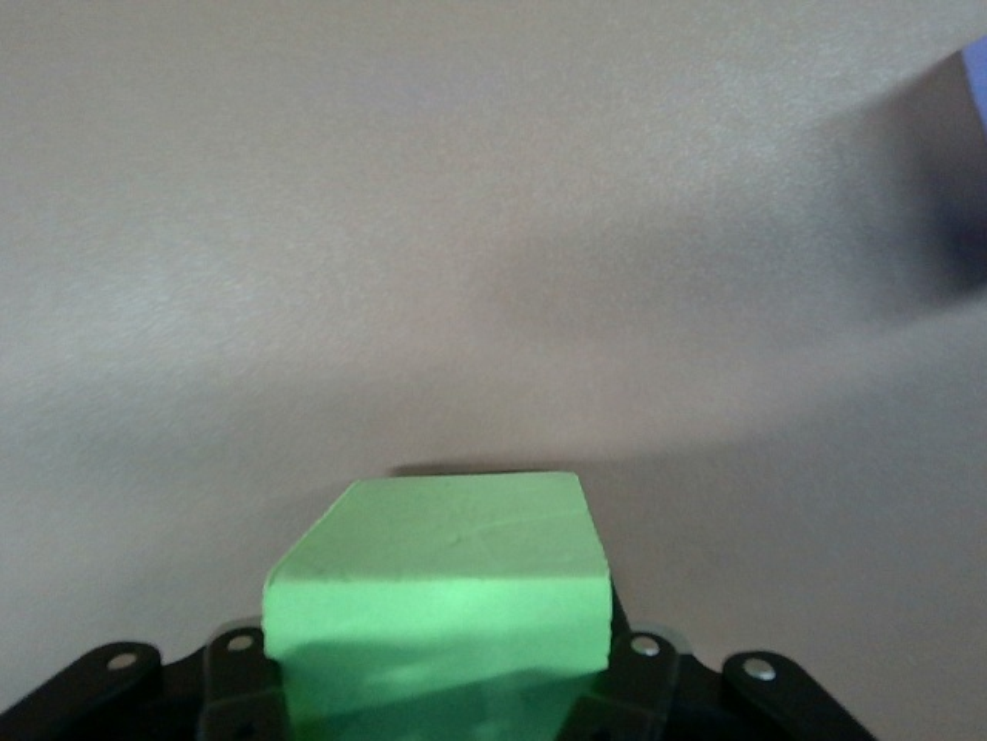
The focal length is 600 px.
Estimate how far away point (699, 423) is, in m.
0.163
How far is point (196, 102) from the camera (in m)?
0.155
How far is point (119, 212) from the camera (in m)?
0.161
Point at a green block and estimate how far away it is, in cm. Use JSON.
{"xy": [440, 609], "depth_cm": 10.2}
